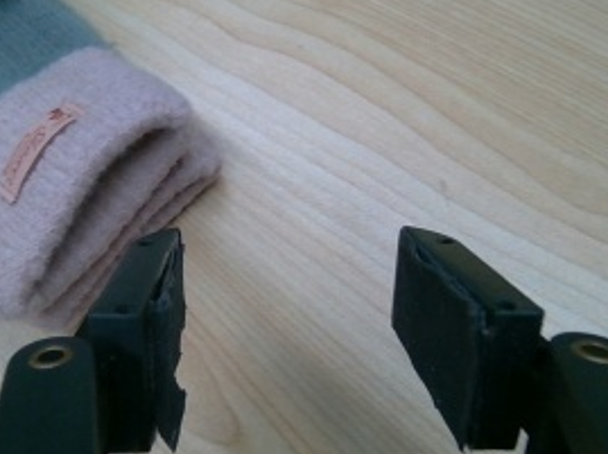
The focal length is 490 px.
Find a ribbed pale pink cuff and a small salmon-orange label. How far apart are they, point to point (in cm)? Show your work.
Ribbed pale pink cuff: at (84, 166), depth ≈ 12.7 cm
Small salmon-orange label: at (37, 138), depth ≈ 13.1 cm
Difference across the image ≈ 1.6 cm
Depth difference = 13.1 − 12.7 = 0.4 cm
Straight-line distance = √(difference across the image² + depth difference²) = √(1.6² + 0.4²) = 1.6 cm
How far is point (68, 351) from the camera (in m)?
0.07
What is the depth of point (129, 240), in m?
0.15
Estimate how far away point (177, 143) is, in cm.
14.9
